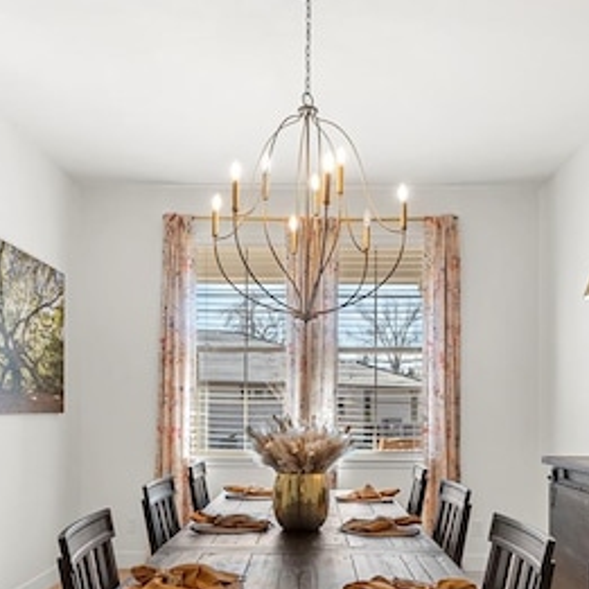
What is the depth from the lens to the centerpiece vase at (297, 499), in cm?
284.8
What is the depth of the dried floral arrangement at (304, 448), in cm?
270.9
